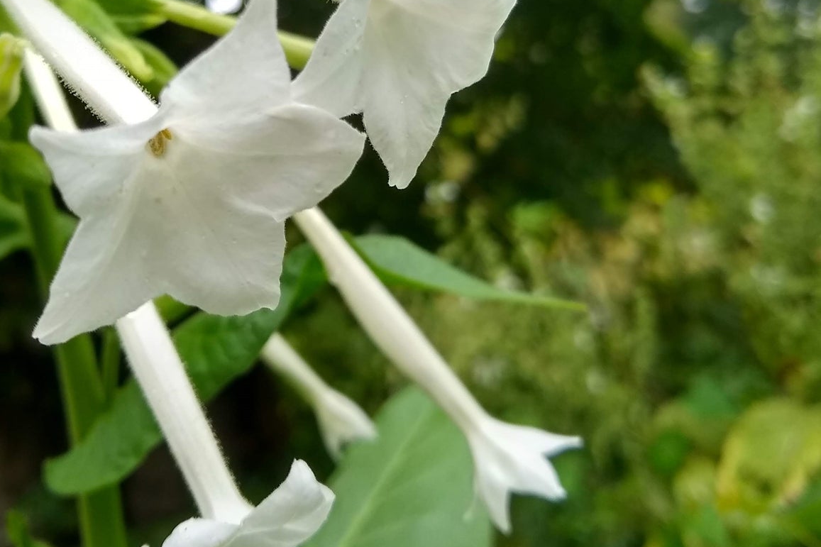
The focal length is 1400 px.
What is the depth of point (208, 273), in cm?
15.5
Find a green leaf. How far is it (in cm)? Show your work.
Position in the image: (205, 369)
Opposite edges: (53, 491), (318, 263)
Size in pixels = sqrt((318 - 53)^2 + (491 - 263)^2) = 350 px
Physical size: about 5.1 cm
Distance from the camera = focal length * physical size / size in pixels = 1400 * 5.1 / 350 = 20.4 cm
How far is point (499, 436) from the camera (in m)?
0.219
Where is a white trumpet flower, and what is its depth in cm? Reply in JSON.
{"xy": [196, 452], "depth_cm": 17.8}
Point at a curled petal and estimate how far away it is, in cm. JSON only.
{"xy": [238, 542], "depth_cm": 16.2}
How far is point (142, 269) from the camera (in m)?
0.150
